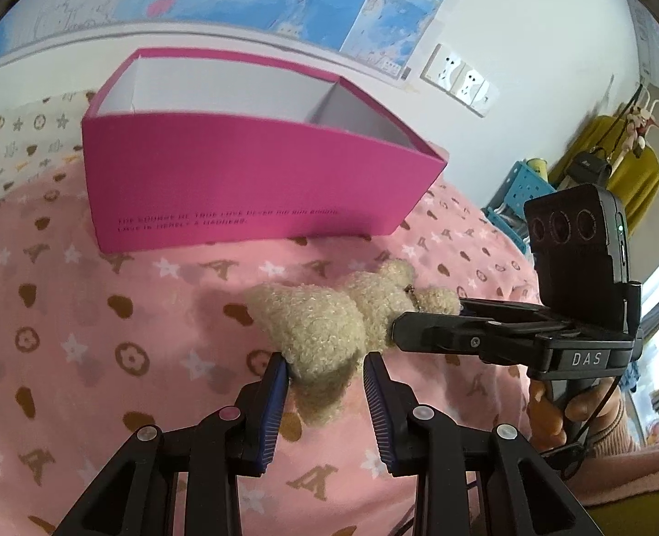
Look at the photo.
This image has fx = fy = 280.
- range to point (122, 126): 10 cm
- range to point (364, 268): 25 cm
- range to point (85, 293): 13 cm
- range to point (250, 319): 17 cm
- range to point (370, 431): 15 cm
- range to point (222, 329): 16 cm
